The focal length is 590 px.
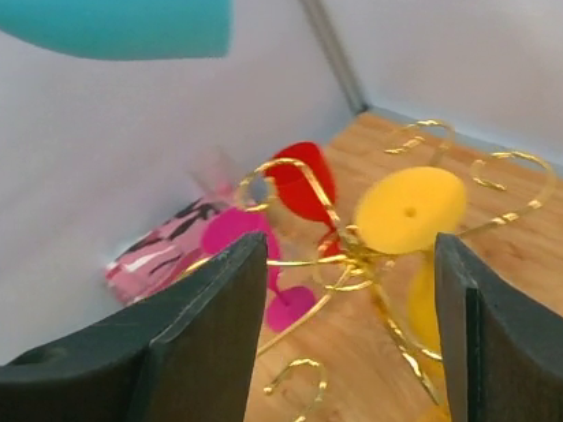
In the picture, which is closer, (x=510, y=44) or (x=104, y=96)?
(x=510, y=44)

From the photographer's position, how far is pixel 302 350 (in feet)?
2.493

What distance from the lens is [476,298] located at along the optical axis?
9.5 centimetres

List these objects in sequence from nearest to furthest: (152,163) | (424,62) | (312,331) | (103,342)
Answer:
(103,342) < (312,331) < (424,62) < (152,163)

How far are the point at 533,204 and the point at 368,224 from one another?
0.460 metres

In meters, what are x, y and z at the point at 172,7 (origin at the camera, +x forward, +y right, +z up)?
(0.229, -0.041, 0.078)

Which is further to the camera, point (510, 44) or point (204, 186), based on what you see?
point (204, 186)

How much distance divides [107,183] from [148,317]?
88.7cm

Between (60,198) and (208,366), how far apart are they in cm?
87.6

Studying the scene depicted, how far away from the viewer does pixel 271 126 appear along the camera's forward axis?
1.058m

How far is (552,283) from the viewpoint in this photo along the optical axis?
2.132 feet

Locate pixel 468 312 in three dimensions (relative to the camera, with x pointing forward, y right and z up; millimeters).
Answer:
(94, 31, -17)

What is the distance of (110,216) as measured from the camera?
38.09 inches

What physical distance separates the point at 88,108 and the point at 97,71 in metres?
0.055

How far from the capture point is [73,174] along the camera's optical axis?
915mm

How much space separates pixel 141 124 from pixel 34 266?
25.9 centimetres

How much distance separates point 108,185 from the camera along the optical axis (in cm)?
95.0

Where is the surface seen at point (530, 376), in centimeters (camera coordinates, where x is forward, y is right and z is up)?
(5.9, 2.6, -1.7)

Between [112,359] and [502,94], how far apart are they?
2.638 feet

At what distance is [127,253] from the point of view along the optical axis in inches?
38.00

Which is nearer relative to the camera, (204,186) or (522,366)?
(522,366)

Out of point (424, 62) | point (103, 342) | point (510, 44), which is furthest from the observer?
point (424, 62)

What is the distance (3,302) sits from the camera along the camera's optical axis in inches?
36.67
